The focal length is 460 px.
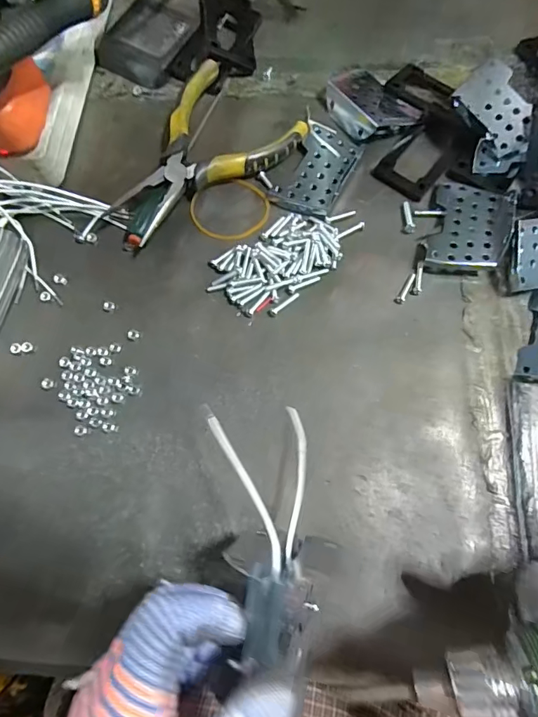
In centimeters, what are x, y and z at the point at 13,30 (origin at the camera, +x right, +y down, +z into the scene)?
(-13.7, -17.5, 24.5)

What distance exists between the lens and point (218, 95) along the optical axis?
36.4 cm

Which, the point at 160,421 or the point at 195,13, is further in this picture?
the point at 195,13

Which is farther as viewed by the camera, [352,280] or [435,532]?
[352,280]

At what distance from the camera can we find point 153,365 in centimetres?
29.8

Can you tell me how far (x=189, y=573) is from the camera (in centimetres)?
26.1

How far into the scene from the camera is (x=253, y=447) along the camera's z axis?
0.913 feet

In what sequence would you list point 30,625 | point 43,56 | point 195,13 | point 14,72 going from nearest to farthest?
point 30,625 < point 14,72 < point 43,56 < point 195,13

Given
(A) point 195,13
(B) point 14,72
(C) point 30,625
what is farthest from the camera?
(A) point 195,13

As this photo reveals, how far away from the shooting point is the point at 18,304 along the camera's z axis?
31.5 centimetres

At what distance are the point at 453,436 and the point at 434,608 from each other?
0.311ft

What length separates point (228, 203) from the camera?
1.096ft

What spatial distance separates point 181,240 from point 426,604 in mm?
274

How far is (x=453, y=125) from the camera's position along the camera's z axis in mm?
343

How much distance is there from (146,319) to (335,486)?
0.16 metres

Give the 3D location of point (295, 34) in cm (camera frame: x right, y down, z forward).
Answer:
(2.2, -26.9, 38.1)

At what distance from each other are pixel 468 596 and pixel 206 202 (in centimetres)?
29.8

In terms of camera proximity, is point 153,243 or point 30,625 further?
point 153,243

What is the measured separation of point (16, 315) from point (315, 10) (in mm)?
350

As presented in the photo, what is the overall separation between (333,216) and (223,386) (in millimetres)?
144

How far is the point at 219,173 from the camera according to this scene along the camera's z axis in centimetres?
32.3

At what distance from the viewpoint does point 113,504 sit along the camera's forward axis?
27.4cm

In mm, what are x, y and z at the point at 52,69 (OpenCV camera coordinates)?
(-158, -212, 337)
